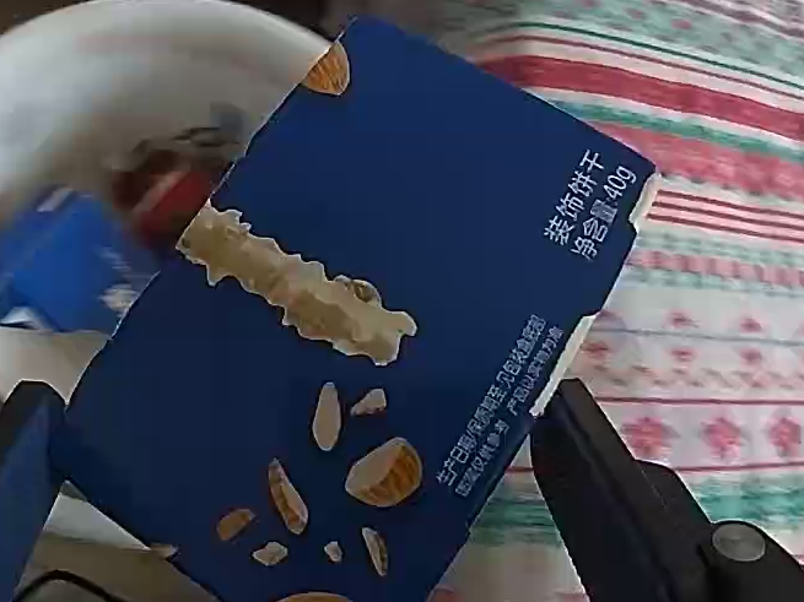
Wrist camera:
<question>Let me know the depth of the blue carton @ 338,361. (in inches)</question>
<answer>Somewhere near 4.1 inches.</answer>
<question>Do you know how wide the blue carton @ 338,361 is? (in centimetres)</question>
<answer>Best guess: 5.8 centimetres.</answer>
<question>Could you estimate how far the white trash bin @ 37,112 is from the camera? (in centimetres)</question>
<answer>Approximately 27.8 centimetres.</answer>
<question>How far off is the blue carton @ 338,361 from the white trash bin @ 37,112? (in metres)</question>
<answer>About 0.212 metres.</answer>
